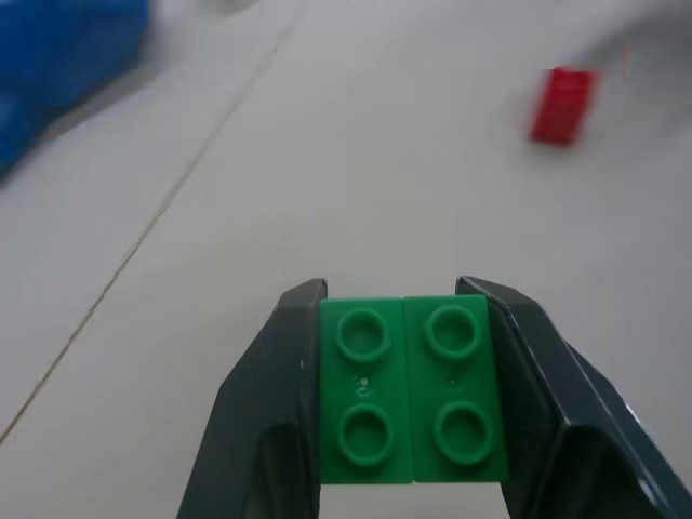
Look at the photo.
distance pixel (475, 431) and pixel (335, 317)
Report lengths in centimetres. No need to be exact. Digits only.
3
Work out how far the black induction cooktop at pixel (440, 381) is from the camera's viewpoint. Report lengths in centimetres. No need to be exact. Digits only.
black induction cooktop not found
